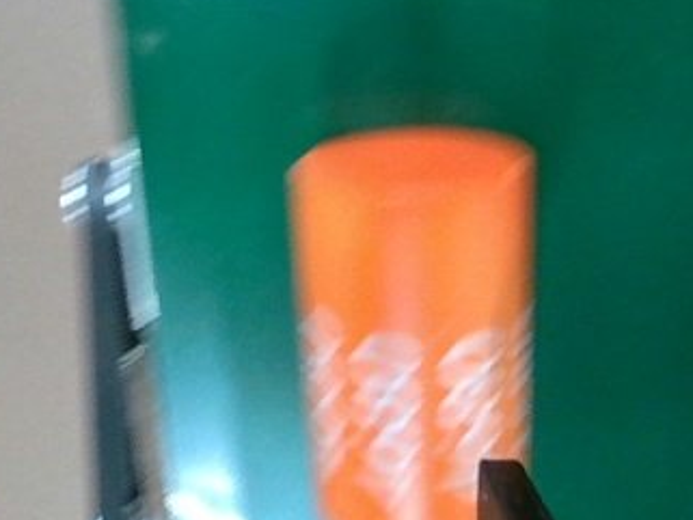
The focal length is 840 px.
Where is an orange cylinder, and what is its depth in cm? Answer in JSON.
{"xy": [411, 341], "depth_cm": 16.6}
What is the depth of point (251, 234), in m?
0.196
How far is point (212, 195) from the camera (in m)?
0.194
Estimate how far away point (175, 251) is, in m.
0.199
